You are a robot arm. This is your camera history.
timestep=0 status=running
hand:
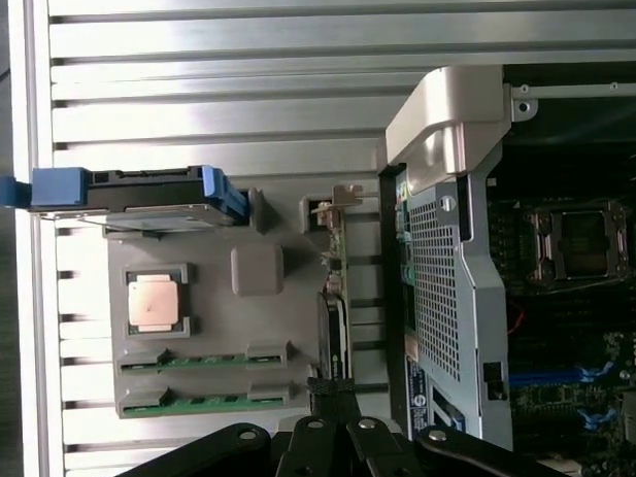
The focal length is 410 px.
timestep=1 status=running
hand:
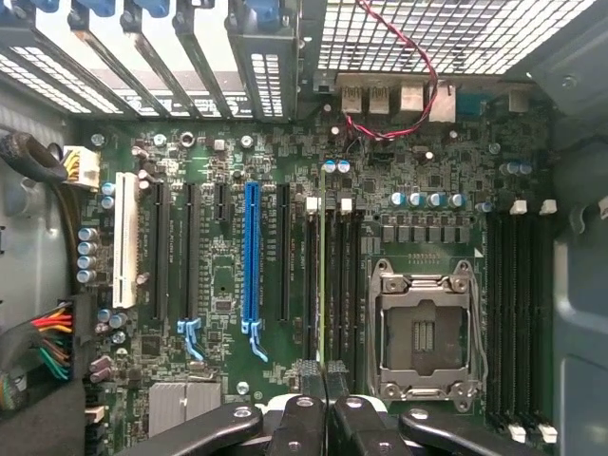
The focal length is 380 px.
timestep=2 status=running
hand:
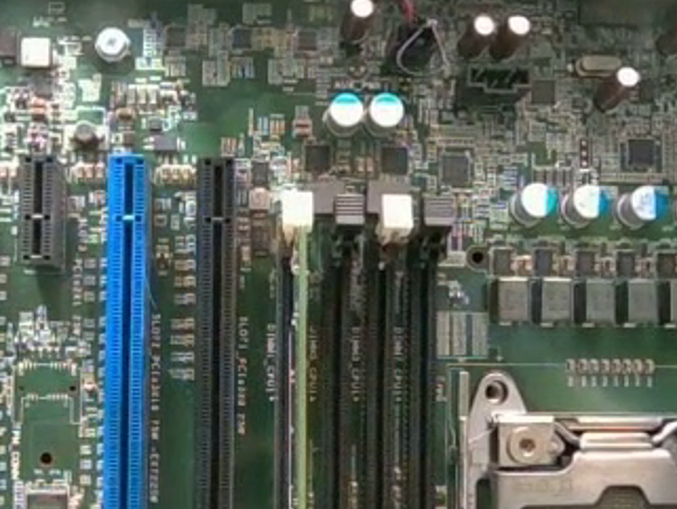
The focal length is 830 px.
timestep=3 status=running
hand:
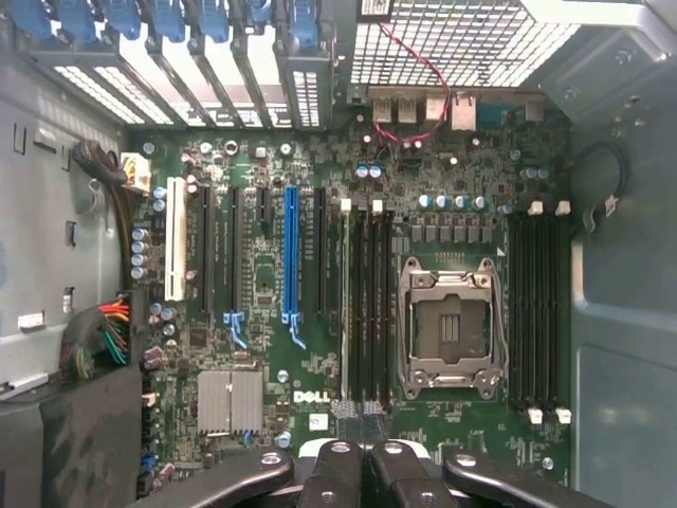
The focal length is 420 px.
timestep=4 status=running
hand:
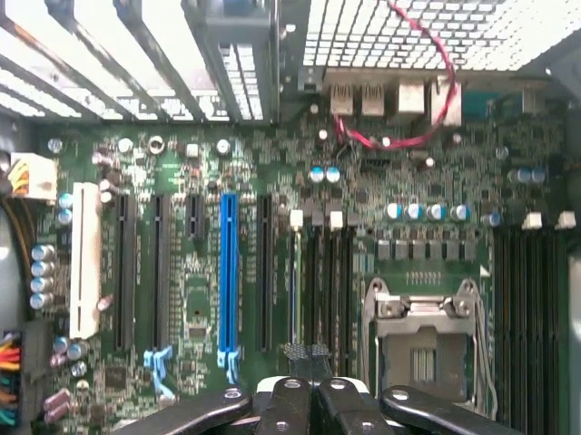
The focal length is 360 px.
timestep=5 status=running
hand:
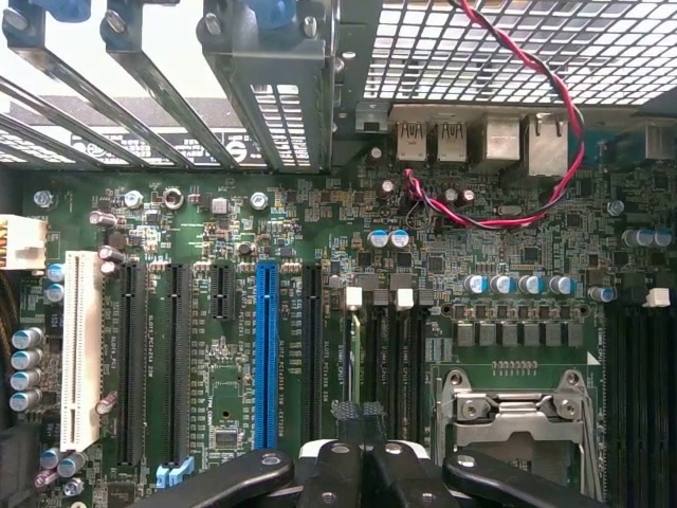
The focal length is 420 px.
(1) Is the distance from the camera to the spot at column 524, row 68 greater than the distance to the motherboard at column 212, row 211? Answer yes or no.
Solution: No
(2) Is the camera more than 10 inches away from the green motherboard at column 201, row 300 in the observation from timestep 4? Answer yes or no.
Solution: No
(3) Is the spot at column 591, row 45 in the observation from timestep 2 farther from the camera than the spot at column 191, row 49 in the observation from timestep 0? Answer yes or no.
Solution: No
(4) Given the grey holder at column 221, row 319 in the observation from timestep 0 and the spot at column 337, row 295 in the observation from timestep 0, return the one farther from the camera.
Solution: The grey holder at column 221, row 319 in the observation from timestep 0
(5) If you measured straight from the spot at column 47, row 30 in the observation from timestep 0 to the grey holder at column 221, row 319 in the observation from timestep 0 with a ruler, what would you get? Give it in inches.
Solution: Roughly 12.5 inches
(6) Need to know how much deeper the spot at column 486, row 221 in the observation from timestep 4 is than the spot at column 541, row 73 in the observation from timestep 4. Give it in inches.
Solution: Roughly 1.2 inches
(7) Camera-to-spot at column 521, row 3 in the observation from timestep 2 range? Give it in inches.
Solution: Roughly 8.5 inches
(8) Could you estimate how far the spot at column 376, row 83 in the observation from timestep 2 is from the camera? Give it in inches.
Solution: Roughly 8.3 inches
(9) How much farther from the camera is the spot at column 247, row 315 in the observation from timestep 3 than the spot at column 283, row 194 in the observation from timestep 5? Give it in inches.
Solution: 4.1 inches
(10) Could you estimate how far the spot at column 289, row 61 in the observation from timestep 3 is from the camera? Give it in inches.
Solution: Roughly 7.9 inches
